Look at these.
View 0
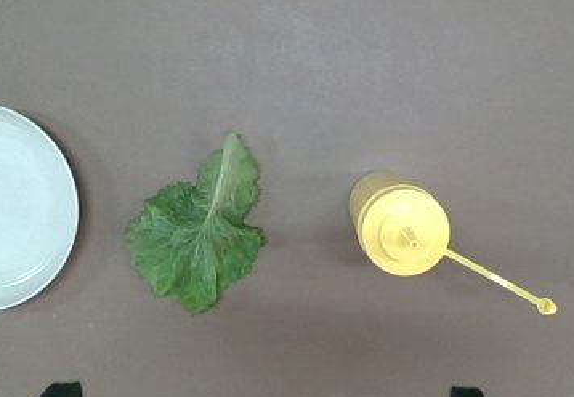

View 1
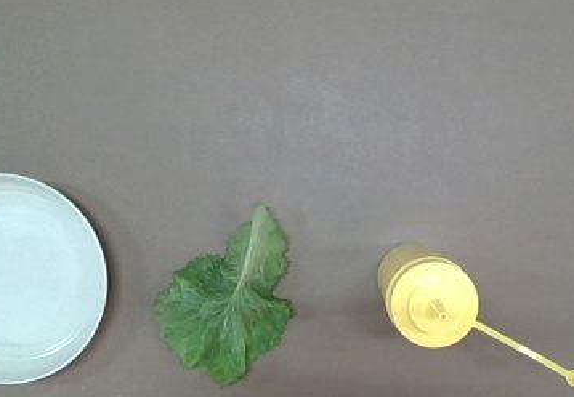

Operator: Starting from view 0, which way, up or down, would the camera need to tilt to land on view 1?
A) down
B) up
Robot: B
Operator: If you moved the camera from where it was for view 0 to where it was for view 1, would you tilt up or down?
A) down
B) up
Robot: B
